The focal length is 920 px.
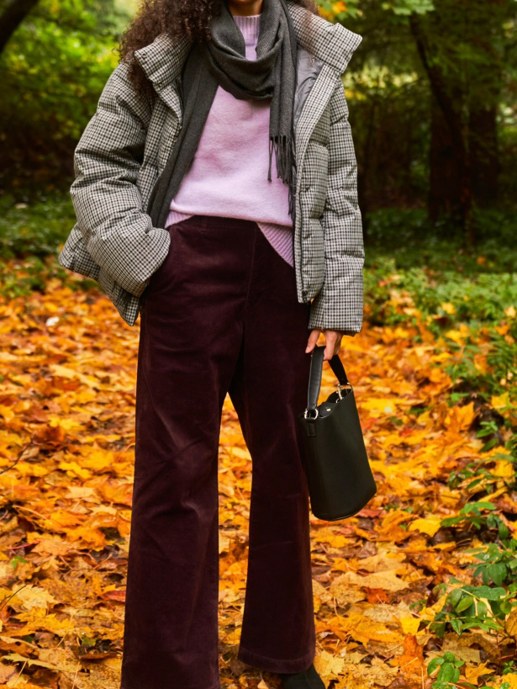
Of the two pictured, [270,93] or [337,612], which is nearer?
[270,93]

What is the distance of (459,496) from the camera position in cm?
384

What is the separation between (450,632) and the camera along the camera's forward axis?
297 cm

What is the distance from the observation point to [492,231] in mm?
12636

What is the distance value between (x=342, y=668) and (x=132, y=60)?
190 cm

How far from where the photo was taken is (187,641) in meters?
2.51

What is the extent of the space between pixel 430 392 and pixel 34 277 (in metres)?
3.70

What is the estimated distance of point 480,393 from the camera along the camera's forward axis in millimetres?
4705

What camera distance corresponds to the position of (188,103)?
7.94 feet

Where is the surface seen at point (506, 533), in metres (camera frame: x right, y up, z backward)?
(0.85, -0.64, -3.26)

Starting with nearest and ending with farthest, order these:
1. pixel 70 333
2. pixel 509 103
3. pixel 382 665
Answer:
pixel 382 665 < pixel 70 333 < pixel 509 103

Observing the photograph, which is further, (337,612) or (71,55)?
(71,55)

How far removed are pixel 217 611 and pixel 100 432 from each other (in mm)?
2027

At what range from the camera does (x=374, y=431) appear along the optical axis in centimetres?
479

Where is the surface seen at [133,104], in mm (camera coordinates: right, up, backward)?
(-335, 641, -2423)

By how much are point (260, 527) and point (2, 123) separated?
11.7 m

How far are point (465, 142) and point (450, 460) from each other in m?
7.71

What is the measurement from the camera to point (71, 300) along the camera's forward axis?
285 inches

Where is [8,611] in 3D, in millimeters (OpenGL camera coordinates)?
(-774, -822, -2910)

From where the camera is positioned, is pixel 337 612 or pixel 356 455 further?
pixel 337 612

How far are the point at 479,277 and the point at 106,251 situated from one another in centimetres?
631

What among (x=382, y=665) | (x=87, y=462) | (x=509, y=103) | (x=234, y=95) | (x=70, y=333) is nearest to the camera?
(x=234, y=95)

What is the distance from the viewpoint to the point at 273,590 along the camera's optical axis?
2.72 meters
